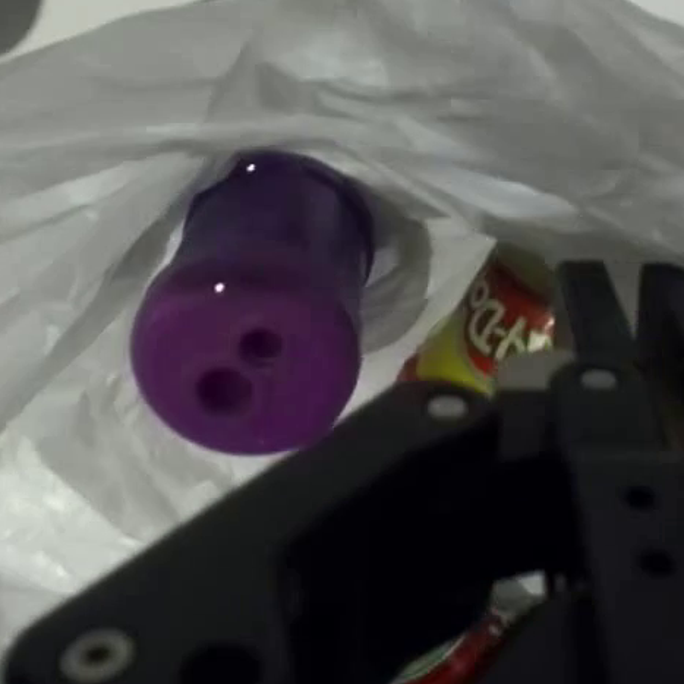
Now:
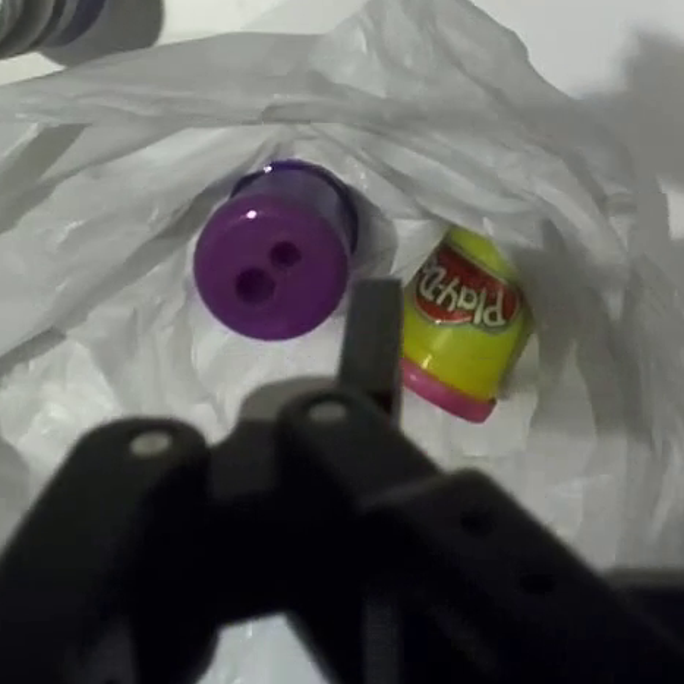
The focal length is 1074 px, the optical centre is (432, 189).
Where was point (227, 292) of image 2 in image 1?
[187, 403]
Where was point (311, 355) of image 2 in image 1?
hidden
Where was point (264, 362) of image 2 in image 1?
hidden
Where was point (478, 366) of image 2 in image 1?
hidden
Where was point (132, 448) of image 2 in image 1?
on the gripper
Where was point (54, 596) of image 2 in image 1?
on the gripper
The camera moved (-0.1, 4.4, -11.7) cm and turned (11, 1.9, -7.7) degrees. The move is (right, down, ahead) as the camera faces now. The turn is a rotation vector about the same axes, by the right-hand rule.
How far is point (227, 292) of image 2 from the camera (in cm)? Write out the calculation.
Same point in image 1: (187, 403)
Lens distortion: small
Corrected for the turn = (187, 403) rotated by (-11, -1.9, 7.7) degrees = (91, 590)
Parallax in y = 590 - 292 = 298 px
Pixels from centre = 590 - 189 = 401 px
Depth = (focal length × move down - pixels from centre × move ahead) / parallax = (1074 × 4.4 - 401 × (-11.7)) / 298 = (4725.6 - (-4691.7)) / 298 = 9417.3 / 298 = 31.6 cm
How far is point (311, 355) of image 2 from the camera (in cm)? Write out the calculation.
Same point in image 1: hidden, so can't triangulate
Depth by eye ≈ 37.6 cm
